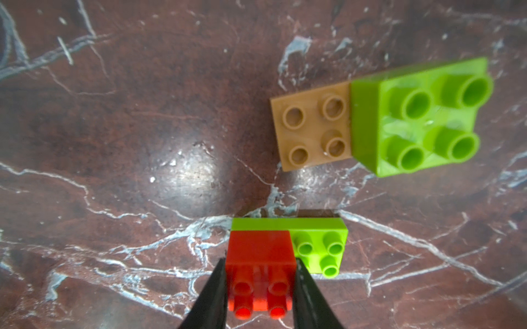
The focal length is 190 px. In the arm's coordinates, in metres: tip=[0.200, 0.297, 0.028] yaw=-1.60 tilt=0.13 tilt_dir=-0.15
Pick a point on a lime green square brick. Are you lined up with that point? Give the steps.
Lime green square brick: at (319, 235)
Going straight down, the gripper lands at: (260, 266)
Offset right in the image ≈ 0.032 m
Offset up in the image ≈ 0.011 m
Image right, in the arm's axes = (cos(yaw), sin(yaw)) = (cos(-1.60), sin(-1.60)) = (-0.029, -1.000)
Image up, in the arm's axes = (-sin(yaw), cos(yaw)) = (1.000, -0.029)
Move = offset right * image right + offset up * image up = 0.032 * (-0.029, -1.000) + 0.011 * (1.000, -0.029) = (0.010, -0.032) m
New position = tip + move = (0.200, 0.297) + (0.010, -0.032) = (0.210, 0.265) m
Length of the move = sqrt(0.010^2 + (-0.032)^2) = 0.034 m
Lined up (within 0.02 m)? 0.034 >= 0.02, so no
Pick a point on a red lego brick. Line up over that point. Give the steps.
Red lego brick: at (260, 263)
Going straight down, the gripper lands at: (260, 266)
Offset right in the image ≈ 0.000 m
Offset up in the image ≈ 0.013 m
Image right, in the arm's axes = (cos(yaw), sin(yaw)) = (cos(-1.60), sin(-1.60)) = (-0.029, -1.000)
Image up, in the arm's axes = (-sin(yaw), cos(yaw)) = (1.000, -0.029)
Move = offset right * image right + offset up * image up = 0.000 * (-0.029, -1.000) + 0.013 * (1.000, -0.029) = (0.013, 0.000) m
New position = tip + move = (0.200, 0.297) + (0.013, 0.000) = (0.213, 0.297) m
Length of the move = sqrt(0.013^2 + 0.000^2) = 0.013 m
Lined up already (within 0.02 m)? 0.013 < 0.02, so yes
